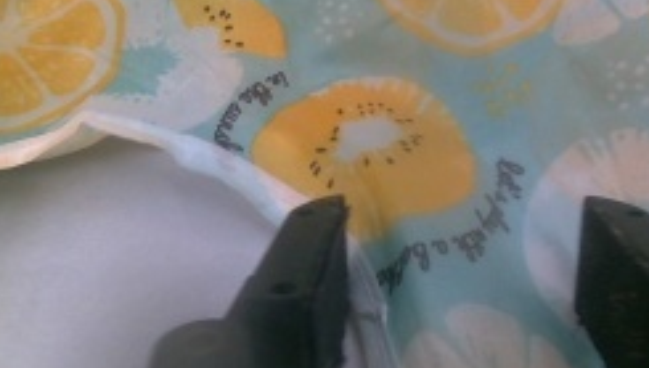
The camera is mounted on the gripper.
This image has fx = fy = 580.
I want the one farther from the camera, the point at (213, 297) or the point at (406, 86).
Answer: the point at (406, 86)
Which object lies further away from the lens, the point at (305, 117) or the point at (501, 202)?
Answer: the point at (305, 117)
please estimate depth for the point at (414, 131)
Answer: ~6.4 inches
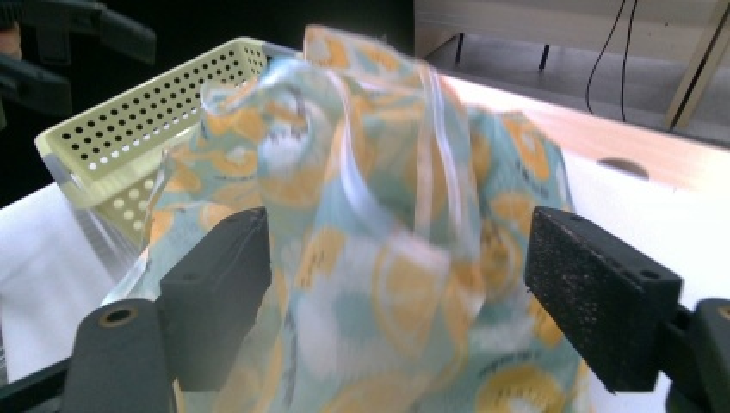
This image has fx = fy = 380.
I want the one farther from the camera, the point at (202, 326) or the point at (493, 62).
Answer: the point at (493, 62)
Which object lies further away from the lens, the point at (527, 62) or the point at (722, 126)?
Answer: the point at (527, 62)
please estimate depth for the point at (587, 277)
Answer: ~3.1 inches
